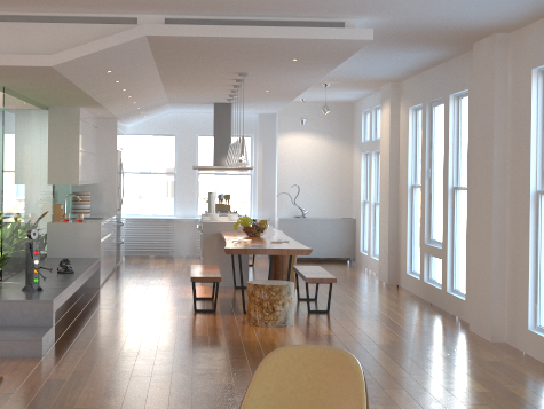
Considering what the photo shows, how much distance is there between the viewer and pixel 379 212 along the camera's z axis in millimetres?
14334

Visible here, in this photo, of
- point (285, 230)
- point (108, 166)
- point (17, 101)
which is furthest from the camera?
point (285, 230)

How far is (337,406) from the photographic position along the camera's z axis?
402 cm

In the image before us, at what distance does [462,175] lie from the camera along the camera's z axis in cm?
1090

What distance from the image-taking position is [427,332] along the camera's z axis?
31.1ft

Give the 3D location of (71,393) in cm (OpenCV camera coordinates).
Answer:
(-130, 123, 660)

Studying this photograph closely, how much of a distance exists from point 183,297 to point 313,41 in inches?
180

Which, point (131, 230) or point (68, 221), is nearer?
point (68, 221)

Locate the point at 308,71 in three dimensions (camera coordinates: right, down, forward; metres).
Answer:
(0.38, -1.39, 10.57)

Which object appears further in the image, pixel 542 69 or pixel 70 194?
pixel 70 194

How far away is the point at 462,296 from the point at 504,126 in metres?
2.33

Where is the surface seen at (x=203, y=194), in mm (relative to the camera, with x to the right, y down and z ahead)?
(-1223, -185, 18020)

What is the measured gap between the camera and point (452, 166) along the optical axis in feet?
36.1

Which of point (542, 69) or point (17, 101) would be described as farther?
point (17, 101)

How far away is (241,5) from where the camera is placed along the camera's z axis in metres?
7.56

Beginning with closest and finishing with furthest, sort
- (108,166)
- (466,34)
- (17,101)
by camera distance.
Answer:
(466,34) < (17,101) < (108,166)

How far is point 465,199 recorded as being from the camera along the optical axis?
418 inches

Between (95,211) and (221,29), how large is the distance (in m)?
7.72

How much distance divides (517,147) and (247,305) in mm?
2948

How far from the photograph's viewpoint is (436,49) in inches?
398

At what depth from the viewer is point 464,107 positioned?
10.8m

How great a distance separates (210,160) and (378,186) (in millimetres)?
3662

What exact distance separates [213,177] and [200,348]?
32.2ft
